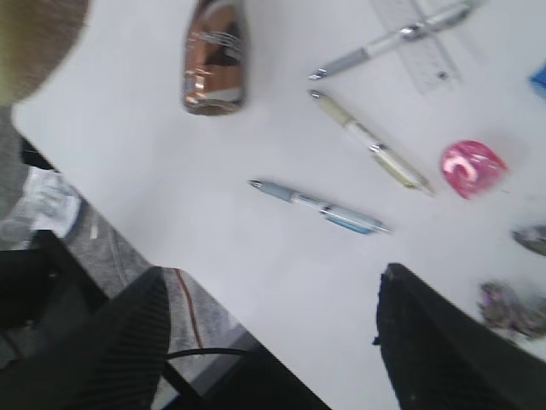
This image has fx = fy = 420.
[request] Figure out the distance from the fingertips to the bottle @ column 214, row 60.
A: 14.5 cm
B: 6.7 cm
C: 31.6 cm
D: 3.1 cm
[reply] C
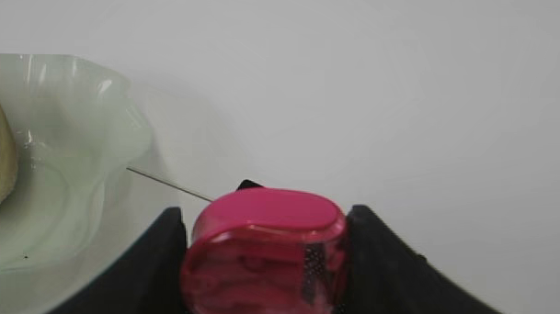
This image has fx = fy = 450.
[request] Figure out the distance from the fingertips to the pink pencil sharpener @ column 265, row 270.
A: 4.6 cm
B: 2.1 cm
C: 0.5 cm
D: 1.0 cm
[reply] B
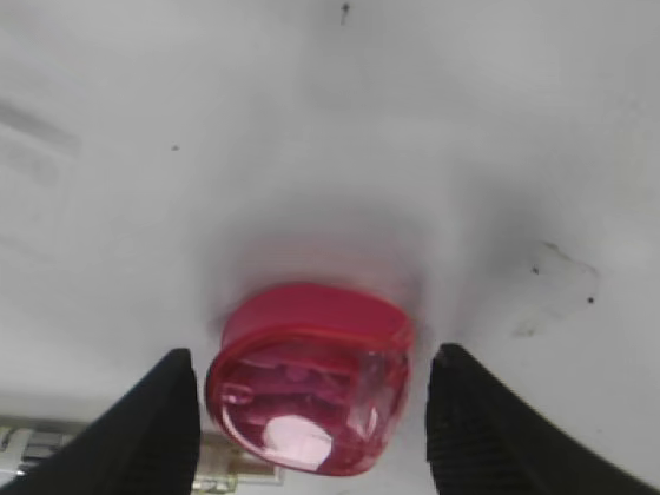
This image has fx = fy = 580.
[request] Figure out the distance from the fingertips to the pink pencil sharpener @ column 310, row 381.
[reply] 0.6 cm
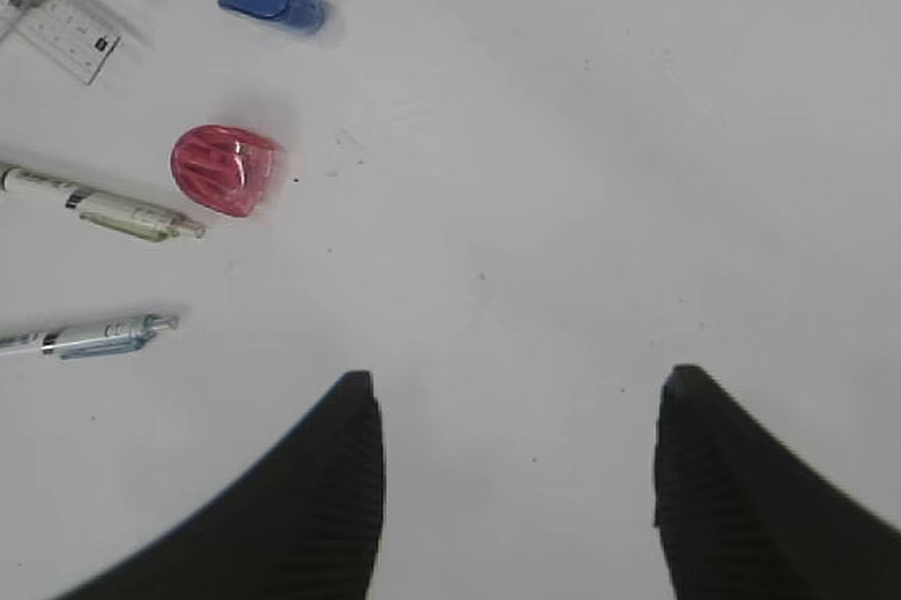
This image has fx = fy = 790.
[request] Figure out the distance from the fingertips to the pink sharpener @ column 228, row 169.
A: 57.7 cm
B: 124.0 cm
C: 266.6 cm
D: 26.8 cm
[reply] D
